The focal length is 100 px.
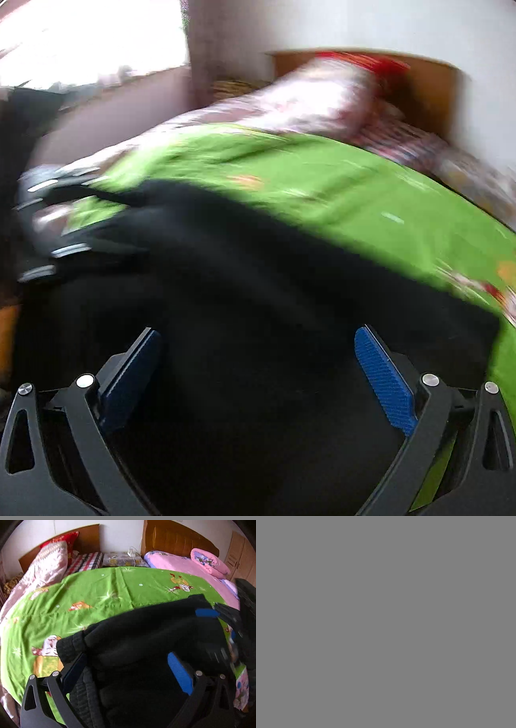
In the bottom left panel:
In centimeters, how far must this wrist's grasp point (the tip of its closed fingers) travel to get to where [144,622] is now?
4.6

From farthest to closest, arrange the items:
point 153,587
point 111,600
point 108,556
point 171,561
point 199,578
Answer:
point 108,556 > point 171,561 > point 199,578 > point 153,587 > point 111,600

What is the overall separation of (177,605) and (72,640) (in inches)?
6.88

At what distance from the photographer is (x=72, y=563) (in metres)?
0.838

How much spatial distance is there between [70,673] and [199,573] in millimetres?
1248

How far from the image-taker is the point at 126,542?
1.061 m

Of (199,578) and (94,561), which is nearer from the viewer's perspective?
(199,578)

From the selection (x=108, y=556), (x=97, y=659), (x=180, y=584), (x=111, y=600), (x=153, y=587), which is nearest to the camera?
(x=97, y=659)

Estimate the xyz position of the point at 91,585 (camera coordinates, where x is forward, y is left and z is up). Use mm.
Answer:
(300, 123, 133)

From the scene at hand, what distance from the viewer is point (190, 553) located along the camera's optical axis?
1.033 metres

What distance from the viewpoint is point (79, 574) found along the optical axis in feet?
1.151

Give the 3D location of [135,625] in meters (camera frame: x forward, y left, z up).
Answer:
(0.130, -0.010, 0.000)

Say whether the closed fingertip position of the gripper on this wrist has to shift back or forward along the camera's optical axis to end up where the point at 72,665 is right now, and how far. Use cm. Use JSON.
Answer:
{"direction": "back", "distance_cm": 5.2}

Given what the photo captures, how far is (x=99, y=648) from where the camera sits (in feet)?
0.390

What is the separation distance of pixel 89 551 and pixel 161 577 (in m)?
1.287

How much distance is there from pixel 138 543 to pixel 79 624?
1530 millimetres

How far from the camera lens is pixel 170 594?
11.75 inches

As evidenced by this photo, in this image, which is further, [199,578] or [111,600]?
[199,578]

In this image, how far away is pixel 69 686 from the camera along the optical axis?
6.2 cm

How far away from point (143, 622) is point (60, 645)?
0.404 ft

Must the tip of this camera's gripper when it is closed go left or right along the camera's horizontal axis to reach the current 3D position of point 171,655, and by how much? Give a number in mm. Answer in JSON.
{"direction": "right", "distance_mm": 49}

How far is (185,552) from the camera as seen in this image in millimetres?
1065

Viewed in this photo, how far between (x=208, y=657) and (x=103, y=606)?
246 millimetres

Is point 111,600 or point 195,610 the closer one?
point 195,610

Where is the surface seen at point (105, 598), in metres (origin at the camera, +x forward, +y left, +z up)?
(0.261, 0.062, 0.074)

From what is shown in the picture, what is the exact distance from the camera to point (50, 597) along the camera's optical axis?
9.94 inches

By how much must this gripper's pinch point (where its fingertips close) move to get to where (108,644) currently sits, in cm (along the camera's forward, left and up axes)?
(-0.9, 2.4, 1.1)
